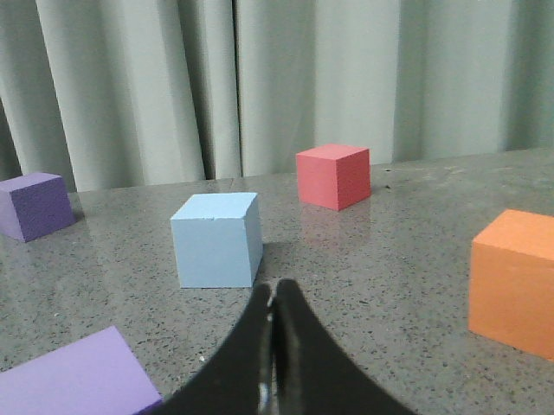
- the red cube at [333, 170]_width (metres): 0.084
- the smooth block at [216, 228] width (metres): 0.074
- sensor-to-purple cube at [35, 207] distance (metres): 0.476
